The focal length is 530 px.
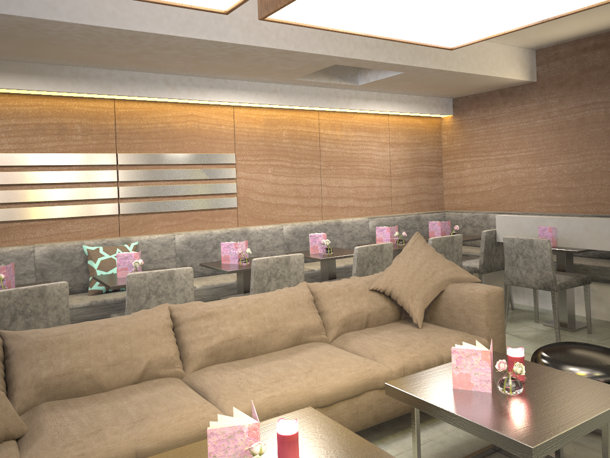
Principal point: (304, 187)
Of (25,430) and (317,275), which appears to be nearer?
(25,430)

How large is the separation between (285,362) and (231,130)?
285 centimetres

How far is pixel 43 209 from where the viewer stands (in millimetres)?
4014

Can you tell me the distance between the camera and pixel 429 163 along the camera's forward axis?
6313 mm

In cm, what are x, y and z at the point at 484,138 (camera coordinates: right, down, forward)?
(202, -55, 591)

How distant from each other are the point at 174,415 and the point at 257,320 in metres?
0.72

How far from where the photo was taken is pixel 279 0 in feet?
6.55

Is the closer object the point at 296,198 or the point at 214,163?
the point at 214,163

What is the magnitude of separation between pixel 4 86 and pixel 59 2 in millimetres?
1153

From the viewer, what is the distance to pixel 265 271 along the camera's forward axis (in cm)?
339

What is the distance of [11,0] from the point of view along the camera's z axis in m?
2.80

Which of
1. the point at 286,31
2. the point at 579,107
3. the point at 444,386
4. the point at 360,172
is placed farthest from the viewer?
the point at 360,172

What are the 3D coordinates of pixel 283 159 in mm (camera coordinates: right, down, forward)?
(-209, -276, 5203)

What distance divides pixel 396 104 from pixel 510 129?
1.24m

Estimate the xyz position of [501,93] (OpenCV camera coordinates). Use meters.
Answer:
(2.13, -1.02, 5.72)

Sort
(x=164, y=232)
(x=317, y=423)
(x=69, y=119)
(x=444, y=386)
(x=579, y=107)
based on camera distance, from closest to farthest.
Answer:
1. (x=317, y=423)
2. (x=444, y=386)
3. (x=69, y=119)
4. (x=164, y=232)
5. (x=579, y=107)

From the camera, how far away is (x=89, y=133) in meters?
4.22

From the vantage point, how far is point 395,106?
5778 millimetres

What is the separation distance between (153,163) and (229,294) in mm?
1288

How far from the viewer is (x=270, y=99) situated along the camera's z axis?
4.92m

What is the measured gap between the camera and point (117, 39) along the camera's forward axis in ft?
10.9

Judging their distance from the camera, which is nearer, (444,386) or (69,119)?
(444,386)

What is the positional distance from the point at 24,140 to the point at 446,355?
3.34 metres
